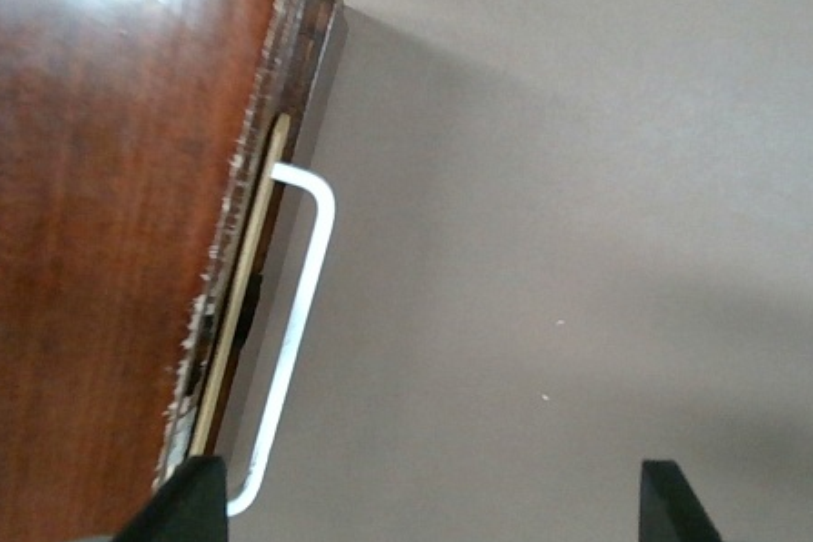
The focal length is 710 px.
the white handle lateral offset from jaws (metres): 0.072 to the left
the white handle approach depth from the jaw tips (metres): 0.147
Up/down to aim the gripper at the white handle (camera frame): up
